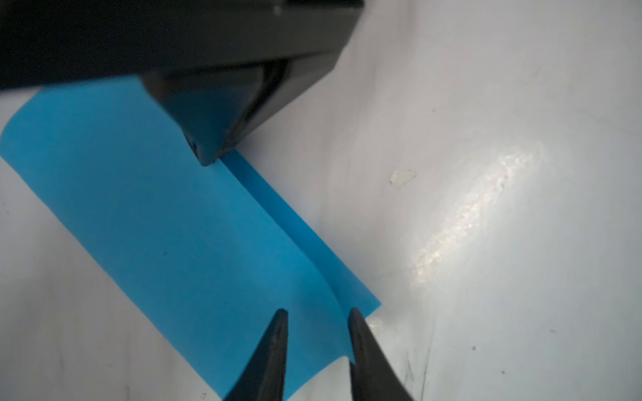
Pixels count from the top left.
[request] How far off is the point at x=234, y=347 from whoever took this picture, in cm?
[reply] About 11.6 cm
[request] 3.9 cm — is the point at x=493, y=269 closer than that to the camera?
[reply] No
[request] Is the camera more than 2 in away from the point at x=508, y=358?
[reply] Yes
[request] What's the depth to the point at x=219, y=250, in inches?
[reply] About 4.4 in
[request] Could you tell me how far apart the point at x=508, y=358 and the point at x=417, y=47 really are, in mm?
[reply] About 132 mm
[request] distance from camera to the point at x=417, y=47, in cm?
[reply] About 9.1 cm
